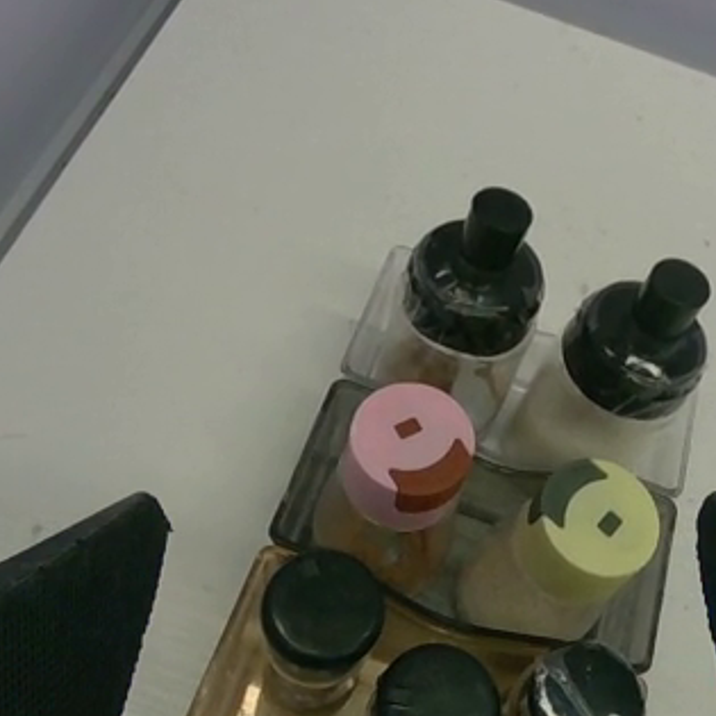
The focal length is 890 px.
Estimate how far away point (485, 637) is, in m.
0.36
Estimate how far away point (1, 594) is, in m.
0.10
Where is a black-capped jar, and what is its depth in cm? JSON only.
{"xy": [321, 598], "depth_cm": 28.9}
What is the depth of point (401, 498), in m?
0.32
